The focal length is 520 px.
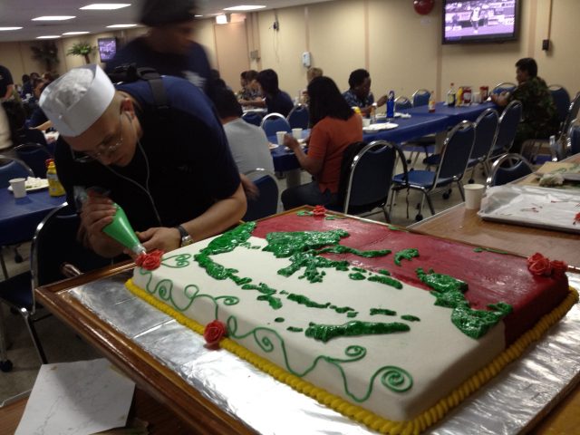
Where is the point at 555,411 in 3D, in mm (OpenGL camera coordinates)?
(406, -297, -791)

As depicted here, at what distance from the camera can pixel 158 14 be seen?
6.94 ft

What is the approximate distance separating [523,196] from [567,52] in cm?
529

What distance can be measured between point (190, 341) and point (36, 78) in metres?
9.55

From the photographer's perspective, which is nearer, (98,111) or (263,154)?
(98,111)

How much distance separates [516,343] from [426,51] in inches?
286

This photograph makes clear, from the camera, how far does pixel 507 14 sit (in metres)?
6.46

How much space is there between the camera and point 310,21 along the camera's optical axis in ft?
29.6

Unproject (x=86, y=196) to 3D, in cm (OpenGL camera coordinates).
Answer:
(-53, 6, -135)

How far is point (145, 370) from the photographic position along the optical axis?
3.02 ft

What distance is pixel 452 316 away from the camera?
90 cm

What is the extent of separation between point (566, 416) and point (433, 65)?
734cm

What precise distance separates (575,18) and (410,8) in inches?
90.0

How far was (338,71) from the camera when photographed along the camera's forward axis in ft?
28.9

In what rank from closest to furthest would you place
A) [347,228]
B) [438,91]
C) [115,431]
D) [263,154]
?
[115,431], [347,228], [263,154], [438,91]

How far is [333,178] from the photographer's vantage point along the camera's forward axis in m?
3.11

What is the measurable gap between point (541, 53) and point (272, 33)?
16.4ft

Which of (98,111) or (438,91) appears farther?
(438,91)

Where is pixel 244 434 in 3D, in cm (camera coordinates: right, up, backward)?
(-7, -31, -75)

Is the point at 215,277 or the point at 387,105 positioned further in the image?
the point at 387,105

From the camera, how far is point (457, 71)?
722 centimetres

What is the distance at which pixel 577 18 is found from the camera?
6.07 meters

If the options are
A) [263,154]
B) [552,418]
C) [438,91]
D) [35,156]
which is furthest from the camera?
[438,91]
